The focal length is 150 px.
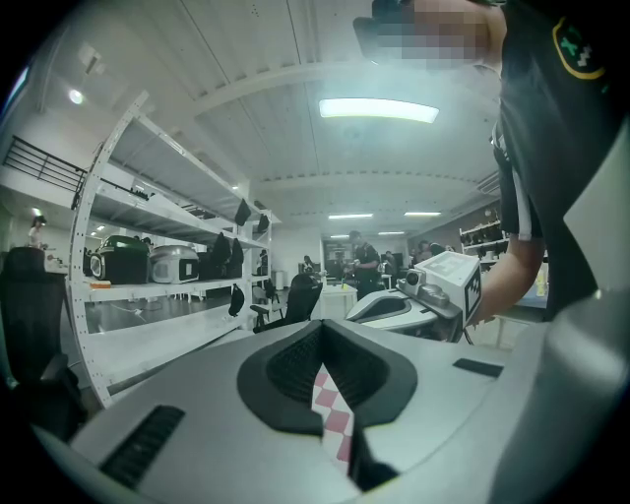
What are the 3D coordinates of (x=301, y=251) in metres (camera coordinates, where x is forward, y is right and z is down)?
(5.148, -0.524, 0.042)

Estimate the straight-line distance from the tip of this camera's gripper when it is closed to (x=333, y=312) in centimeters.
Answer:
316.0

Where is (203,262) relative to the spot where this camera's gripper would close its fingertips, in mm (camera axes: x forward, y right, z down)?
(962, -961, 48)

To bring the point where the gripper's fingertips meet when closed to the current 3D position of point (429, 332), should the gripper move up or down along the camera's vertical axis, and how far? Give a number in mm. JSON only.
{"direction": "down", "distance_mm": 46}

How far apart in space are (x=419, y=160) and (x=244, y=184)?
10.280 ft

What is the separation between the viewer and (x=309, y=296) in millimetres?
1389

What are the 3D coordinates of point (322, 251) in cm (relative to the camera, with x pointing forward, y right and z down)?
(516.0, 19.7, 4.2)

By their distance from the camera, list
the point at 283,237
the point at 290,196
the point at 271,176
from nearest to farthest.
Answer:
the point at 271,176 < the point at 290,196 < the point at 283,237

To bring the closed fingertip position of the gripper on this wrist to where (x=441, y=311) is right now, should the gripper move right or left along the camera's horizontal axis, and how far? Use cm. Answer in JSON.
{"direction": "right", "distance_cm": 13.4}

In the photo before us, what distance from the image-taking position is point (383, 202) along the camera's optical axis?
385.2 cm

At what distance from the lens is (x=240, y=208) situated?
1341 millimetres

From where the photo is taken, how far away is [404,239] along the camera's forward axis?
5.406m

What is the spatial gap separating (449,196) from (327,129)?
152.47 inches

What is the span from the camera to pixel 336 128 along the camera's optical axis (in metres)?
1.634

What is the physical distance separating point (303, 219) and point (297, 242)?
905 millimetres

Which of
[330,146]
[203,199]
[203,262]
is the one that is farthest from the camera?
[330,146]

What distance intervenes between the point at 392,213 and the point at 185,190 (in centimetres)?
512.2

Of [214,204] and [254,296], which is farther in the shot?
[254,296]

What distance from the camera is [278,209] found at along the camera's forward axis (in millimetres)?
4058

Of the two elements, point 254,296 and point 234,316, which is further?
point 254,296

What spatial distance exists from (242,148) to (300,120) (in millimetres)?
973

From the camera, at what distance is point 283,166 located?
241.1 cm

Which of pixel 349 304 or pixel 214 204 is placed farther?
pixel 349 304

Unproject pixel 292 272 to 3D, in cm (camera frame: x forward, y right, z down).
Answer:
(516.7, -84.3, 77.5)

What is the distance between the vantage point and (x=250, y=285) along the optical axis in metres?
2.263

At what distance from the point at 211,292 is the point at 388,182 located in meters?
5.142

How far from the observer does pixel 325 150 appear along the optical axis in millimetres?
2057
